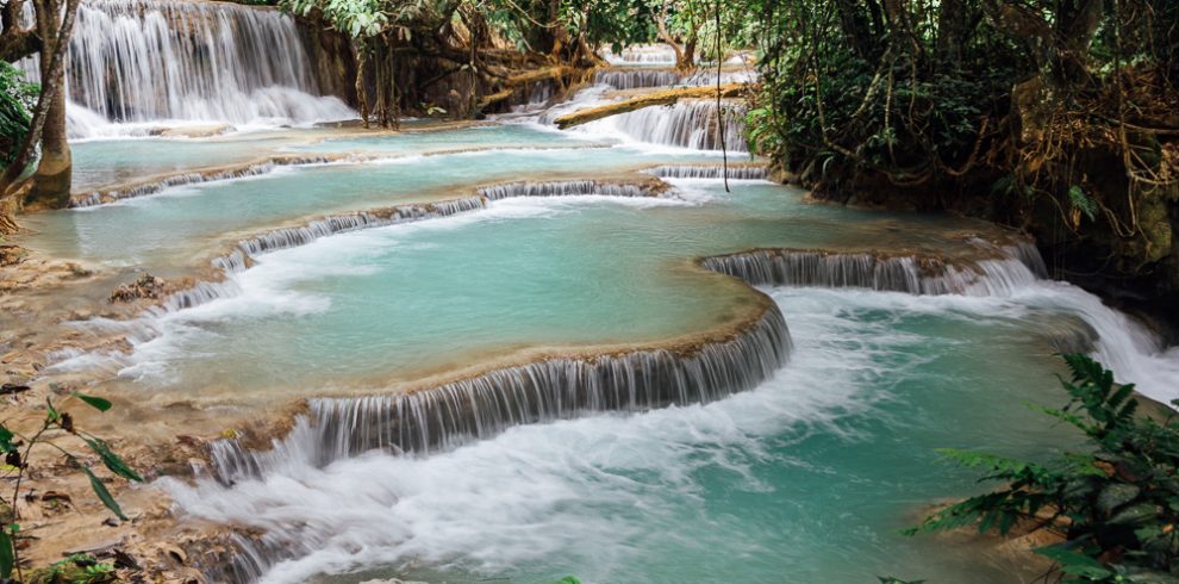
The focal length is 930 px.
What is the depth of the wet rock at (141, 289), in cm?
664.5
